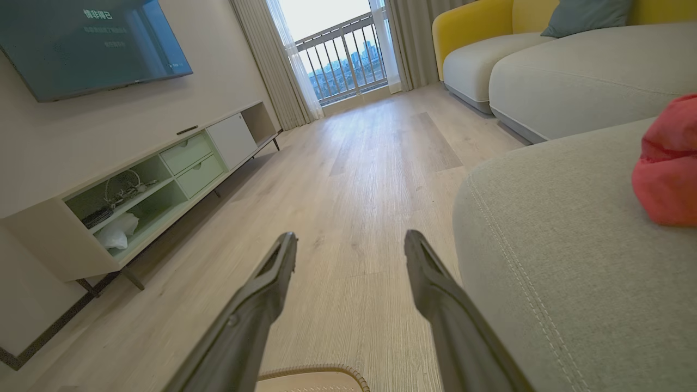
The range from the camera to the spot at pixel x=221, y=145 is 1.86 m.
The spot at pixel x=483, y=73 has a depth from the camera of 1.54 m.
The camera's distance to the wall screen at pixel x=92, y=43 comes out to 1.40 m.
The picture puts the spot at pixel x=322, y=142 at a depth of 2.45 m.
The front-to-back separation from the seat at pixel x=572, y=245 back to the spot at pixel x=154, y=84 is 1.60 m.
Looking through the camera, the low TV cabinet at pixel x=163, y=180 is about 1.46 m away.
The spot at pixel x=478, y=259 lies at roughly 0.32 m from the camera.
